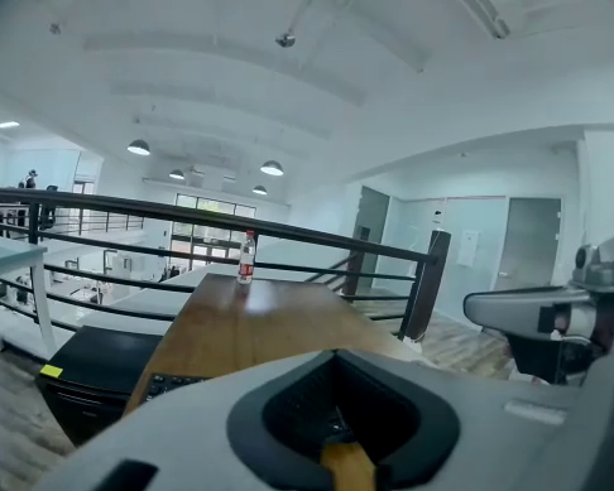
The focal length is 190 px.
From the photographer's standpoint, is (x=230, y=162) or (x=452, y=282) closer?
(x=452, y=282)

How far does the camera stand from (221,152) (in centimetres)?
537.4

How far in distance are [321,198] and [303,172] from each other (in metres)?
1.293

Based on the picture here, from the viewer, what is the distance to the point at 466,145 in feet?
4.541

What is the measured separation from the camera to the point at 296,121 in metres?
3.952

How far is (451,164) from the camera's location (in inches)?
121.16

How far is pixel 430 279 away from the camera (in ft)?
5.252

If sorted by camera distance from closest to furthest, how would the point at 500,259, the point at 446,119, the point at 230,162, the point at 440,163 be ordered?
1. the point at 446,119
2. the point at 500,259
3. the point at 440,163
4. the point at 230,162

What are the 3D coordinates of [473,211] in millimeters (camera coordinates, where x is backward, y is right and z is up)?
(-2733, 2999, 690)

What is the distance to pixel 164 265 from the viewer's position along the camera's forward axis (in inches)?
240.29

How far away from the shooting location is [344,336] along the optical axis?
18.83 inches

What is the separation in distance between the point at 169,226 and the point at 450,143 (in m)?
8.016

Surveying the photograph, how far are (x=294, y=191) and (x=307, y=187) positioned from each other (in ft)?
2.563

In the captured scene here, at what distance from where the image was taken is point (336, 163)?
369.6cm

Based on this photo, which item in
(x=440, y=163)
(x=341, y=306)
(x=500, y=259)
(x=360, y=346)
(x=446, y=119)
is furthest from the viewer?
(x=440, y=163)

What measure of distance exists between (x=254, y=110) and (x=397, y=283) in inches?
196.07

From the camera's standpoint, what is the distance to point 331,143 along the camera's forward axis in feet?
13.367

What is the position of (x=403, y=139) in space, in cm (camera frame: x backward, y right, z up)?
(-207.9, 118.2, 136.9)

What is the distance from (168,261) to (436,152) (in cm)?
790.8

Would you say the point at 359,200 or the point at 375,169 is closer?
the point at 375,169

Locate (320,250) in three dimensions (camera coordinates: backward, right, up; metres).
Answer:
(-2.696, 0.187, -0.070)

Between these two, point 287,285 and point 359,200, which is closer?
point 287,285

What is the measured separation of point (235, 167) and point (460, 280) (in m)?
6.887
